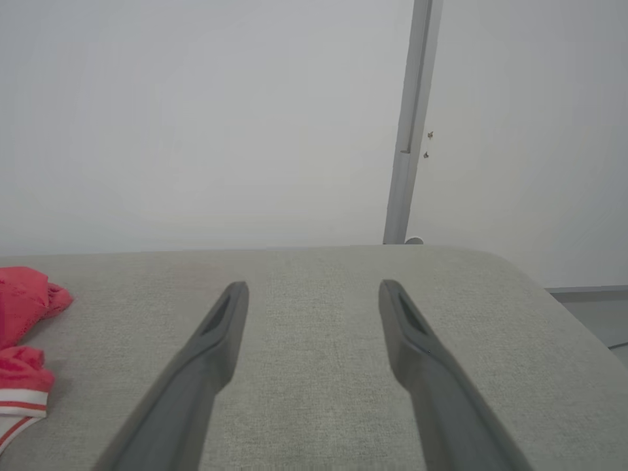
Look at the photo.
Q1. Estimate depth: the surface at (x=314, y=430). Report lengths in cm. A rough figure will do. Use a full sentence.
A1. In camera coordinates, the surface at (x=314, y=430) has a depth of 22 centimeters.

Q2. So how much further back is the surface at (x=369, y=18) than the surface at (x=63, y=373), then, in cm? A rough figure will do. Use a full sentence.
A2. Along the optical axis, the surface at (x=369, y=18) is offset behind the surface at (x=63, y=373) by 22 centimeters.

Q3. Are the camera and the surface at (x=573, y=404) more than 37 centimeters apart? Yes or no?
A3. no

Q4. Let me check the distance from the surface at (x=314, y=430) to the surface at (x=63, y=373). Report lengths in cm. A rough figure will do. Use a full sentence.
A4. The distance separating the surface at (x=314, y=430) and the surface at (x=63, y=373) is roughly 21 centimeters.

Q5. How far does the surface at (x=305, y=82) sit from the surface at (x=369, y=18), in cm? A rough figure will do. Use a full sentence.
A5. Between the surface at (x=369, y=18) and the surface at (x=305, y=82), the distance is 13 centimeters.

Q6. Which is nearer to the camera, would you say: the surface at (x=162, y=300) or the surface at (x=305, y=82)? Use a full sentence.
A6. Looking at the surface at (x=162, y=300) and the surface at (x=305, y=82), the camera sits closer to the surface at (x=162, y=300).

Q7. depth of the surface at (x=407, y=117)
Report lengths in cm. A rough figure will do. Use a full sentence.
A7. Measured from the camera, the surface at (x=407, y=117) is 56 centimeters away.

